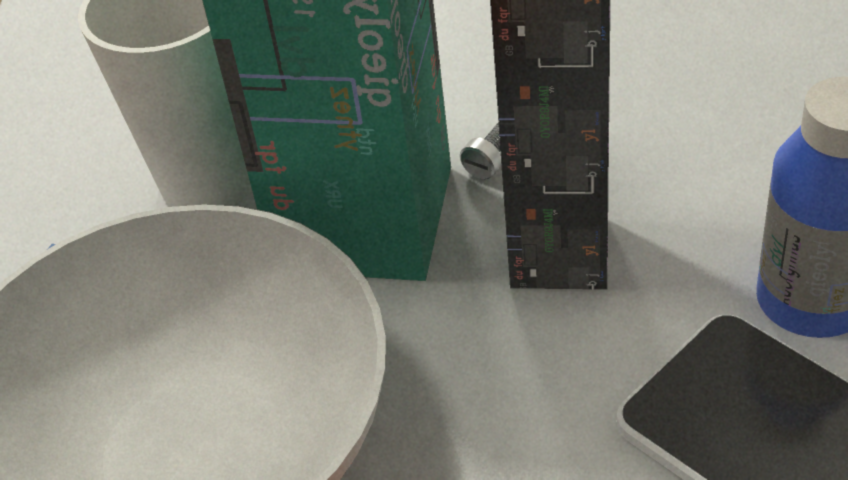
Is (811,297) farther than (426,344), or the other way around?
(426,344)

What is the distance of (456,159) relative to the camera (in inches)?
24.24

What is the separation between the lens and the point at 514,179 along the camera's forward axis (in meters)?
0.51

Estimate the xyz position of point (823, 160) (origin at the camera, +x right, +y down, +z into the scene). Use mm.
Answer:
(144, -29, 466)

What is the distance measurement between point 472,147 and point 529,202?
3.29 inches

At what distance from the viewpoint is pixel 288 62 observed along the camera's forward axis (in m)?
0.48

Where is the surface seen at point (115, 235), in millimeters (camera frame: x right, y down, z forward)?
(-126, -2, 529)

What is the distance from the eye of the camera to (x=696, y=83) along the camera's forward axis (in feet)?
2.09

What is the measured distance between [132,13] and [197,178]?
0.259ft

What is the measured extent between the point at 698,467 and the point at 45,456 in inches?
9.83

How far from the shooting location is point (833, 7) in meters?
0.67

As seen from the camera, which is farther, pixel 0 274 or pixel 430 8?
pixel 0 274

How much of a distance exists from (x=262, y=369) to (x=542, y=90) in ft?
0.54

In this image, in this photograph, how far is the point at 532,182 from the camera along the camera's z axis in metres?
0.51

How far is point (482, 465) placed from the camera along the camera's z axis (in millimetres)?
494

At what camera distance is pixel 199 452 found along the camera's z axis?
0.51 metres

